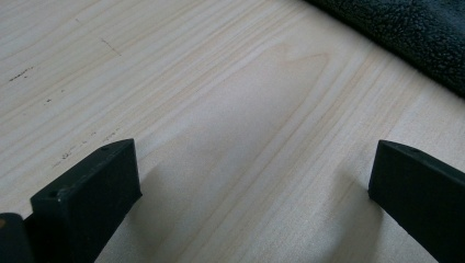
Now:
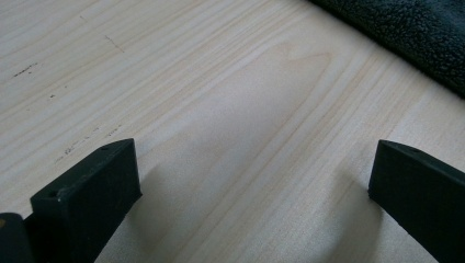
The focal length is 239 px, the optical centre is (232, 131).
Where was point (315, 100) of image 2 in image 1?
[313, 100]
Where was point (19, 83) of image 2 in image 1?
[14, 88]
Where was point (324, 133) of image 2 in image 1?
[323, 133]
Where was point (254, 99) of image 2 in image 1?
[253, 100]
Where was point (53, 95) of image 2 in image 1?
[49, 100]
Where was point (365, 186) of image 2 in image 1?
[365, 187]
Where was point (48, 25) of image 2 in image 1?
[44, 29]
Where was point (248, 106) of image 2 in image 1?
[246, 108]
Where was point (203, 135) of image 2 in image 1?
[202, 137]
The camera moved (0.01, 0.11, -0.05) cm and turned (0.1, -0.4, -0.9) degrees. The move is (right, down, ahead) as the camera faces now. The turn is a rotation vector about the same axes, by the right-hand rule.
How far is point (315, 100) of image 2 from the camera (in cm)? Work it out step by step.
Match in image 1: (313, 100)
Lens distortion: small
With the camera's turn undone = (313, 100) rotated by (-0.1, 0.4, 0.9) degrees = (315, 102)
Disparity in y = 102 - 100 = 2 px, too small to triangulate
Depth by eye: about 11.8 cm
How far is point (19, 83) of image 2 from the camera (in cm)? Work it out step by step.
Match in image 1: (14, 88)
Lens distortion: small
With the camera's turn undone = (14, 88) rotated by (-0.1, 0.4, 0.9) degrees = (18, 85)
Disparity in y = 85 - 83 = 2 px, too small to triangulate
Depth by eye: about 12.2 cm
